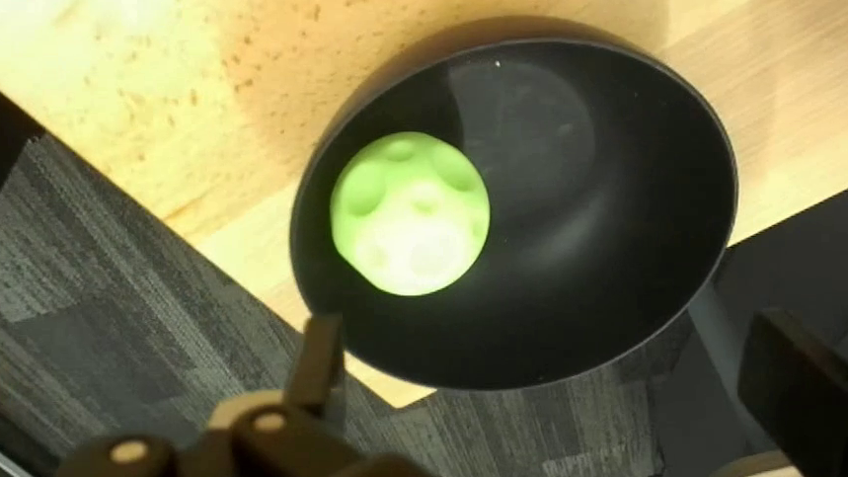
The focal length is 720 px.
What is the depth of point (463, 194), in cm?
27.0
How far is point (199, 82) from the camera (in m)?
0.285
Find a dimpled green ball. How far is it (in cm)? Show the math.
Position in the image: (411, 214)
Edges: (353, 159), (469, 268)
Span in the image = √((469 − 353)² + (268 − 159)²) = 159 px
Real span ≈ 6.1 cm
Distance from the camera = focal length × real span ÷ span in the image = 720 × 6.1 ÷ 159 = 27.6 cm
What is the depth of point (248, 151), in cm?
30.8
